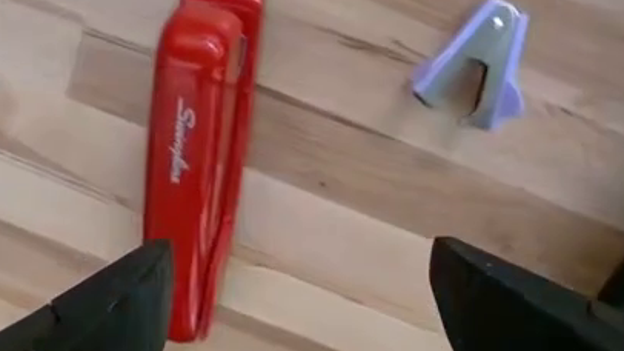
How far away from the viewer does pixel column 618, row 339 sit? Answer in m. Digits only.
0.067
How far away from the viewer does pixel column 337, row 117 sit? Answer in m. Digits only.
0.252
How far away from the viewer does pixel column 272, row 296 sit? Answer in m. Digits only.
0.289
